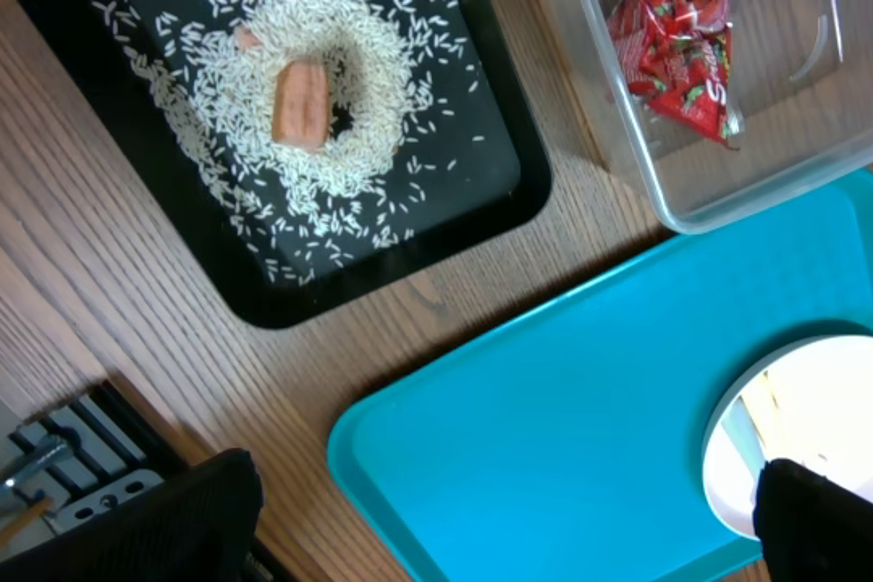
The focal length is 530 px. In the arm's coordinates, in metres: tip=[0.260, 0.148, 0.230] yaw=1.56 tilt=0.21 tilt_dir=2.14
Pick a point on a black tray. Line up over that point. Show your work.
Black tray: pixel (469, 217)
Where the gripper would land: (441, 218)
Gap right in the picture ≈ 0.017 m
Gap up in the picture ≈ 0.000 m
Picture right, in the arm's axes = (cos(yaw), sin(yaw)) = (cos(1.56), sin(1.56)) = (0.011, 1.000)
Picture up, in the arm's axes = (-sin(yaw), cos(yaw)) = (-1.000, 0.011)
Move = gap right * picture right + gap up * picture up = 0.017 * (0.011, 1.000) + 0.000 * (-1.000, 0.011) = (0.000, 0.017) m
Goal = tip + move = (0.260, 0.148) + (0.000, 0.017) = (0.260, 0.165) m
Distance to move = sqrt(0.000^2 + 0.017^2) = 0.017 m
Lined up already (within 0.02 m)? 0.017 < 0.02, so yes
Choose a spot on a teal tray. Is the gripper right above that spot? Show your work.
Teal tray: pixel (516, 461)
Where the gripper would land: (441, 218)
Gap right in the picture ≈ 0.048 m
Gap up in the picture ≈ -0.181 m
Picture right, in the arm's axes = (cos(yaw), sin(yaw)) = (cos(1.56), sin(1.56)) = (0.011, 1.000)
Picture up, in the arm's axes = (-sin(yaw), cos(yaw)) = (-1.000, 0.011)
Move = gap right * picture right + gap up * picture up = 0.048 * (0.011, 1.000) + (-0.181) * (-1.000, 0.011) = (0.182, 0.046) m
Goal = tip + move = (0.260, 0.148) + (0.182, 0.046) = (0.442, 0.194) m
Distance to move = sqrt(0.182^2 + 0.046^2) = 0.188 m
Lined up (within 0.02 m)? 0.188 >= 0.02, so no
